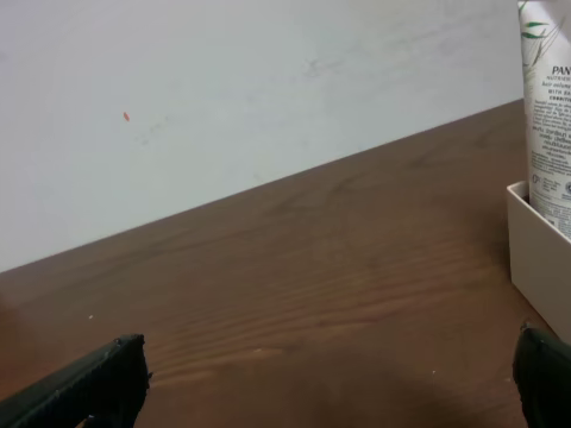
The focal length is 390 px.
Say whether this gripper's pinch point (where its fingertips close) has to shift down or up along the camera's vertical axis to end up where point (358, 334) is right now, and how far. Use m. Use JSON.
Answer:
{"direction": "down", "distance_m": 0.065}

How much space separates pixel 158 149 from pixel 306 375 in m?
0.435

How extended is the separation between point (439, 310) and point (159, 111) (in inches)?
18.63

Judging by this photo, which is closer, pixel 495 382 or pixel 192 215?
pixel 495 382

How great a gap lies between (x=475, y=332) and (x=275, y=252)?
0.788ft

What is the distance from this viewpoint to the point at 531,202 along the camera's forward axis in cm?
24.3

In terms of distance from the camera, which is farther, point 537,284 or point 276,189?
point 276,189

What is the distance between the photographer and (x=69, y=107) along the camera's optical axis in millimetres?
576

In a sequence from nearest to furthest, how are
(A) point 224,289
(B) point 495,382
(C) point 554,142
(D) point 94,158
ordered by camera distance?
(C) point 554,142
(B) point 495,382
(A) point 224,289
(D) point 94,158

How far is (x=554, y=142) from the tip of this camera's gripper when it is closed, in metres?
0.198

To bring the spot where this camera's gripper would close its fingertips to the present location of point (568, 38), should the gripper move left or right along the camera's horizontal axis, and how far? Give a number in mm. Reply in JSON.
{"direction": "right", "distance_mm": 137}

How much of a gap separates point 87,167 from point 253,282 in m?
0.361

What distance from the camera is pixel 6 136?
0.591 metres

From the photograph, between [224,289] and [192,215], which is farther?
[192,215]

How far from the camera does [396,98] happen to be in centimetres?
58.4

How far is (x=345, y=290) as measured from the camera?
361 mm

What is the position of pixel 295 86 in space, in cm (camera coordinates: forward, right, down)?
(57.1, 1.6, -18.9)

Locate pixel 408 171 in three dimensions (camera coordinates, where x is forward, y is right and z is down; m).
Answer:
(0.511, 0.167, -0.057)

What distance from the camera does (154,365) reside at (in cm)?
36.6

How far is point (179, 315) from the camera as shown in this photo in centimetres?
41.6

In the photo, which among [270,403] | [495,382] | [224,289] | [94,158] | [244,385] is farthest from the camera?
[94,158]

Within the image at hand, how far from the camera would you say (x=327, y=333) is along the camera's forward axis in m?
0.324

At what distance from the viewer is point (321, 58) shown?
1.818 feet

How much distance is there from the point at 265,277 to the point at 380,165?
9.79 inches

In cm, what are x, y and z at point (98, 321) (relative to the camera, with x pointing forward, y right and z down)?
(45.9, -21.1, 12.2)

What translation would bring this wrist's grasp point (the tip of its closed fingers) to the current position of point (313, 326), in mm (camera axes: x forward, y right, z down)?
(243, 17, 64)

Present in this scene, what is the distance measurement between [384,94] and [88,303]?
0.499 m
